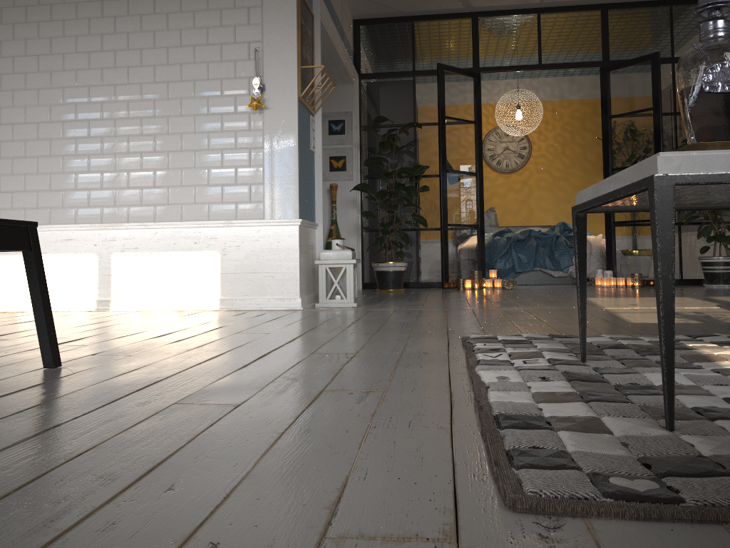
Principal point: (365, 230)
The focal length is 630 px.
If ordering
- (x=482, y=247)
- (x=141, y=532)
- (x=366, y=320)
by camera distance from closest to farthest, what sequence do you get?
(x=141, y=532) → (x=366, y=320) → (x=482, y=247)

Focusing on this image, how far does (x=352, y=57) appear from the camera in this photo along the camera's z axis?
273 inches

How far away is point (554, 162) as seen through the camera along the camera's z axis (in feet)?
30.5

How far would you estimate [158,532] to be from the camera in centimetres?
76

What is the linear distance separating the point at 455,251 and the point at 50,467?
567 centimetres

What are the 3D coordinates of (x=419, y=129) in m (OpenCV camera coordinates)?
(0.60, -1.11, 6.91)

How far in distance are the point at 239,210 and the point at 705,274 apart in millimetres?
4560

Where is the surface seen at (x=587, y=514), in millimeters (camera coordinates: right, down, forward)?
(274, 349, 778)

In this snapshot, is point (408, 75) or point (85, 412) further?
point (408, 75)

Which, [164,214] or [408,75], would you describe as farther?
[408,75]

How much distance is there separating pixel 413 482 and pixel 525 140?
350 inches

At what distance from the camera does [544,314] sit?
3.53 meters

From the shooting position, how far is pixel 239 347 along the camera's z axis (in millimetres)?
2387

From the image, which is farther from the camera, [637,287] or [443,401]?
[637,287]

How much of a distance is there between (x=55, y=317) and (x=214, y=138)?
4.94 feet

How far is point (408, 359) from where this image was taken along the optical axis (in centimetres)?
203

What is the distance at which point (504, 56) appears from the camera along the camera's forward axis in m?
6.82

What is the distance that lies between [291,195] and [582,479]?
344 cm

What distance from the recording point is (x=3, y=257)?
174 inches

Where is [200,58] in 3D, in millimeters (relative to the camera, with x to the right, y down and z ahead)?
(-1116, -1172, 4283)

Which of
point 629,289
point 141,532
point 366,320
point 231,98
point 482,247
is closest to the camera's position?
point 141,532

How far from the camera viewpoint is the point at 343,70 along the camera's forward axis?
6.35 m

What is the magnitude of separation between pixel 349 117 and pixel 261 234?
2969mm
